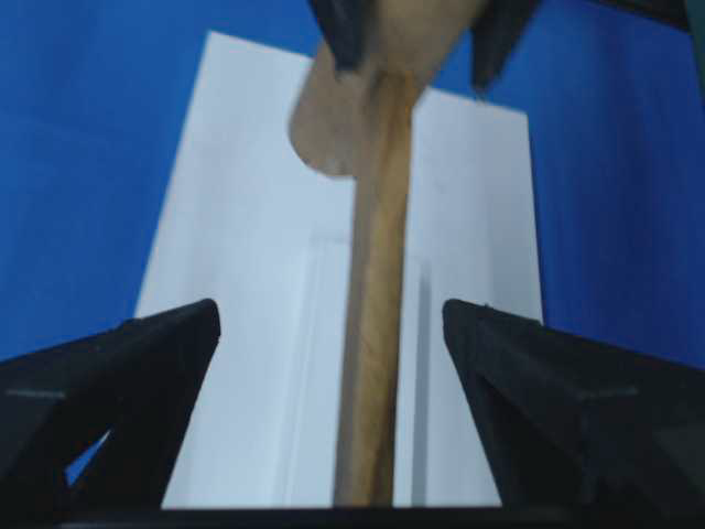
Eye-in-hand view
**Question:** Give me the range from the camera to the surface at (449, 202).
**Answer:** 437 millimetres

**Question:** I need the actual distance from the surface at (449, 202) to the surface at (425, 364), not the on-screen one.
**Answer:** 111 millimetres

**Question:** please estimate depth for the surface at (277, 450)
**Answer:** 333 millimetres

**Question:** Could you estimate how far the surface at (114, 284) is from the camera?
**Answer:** 347 millimetres

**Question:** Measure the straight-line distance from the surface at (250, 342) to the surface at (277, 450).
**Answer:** 56 millimetres

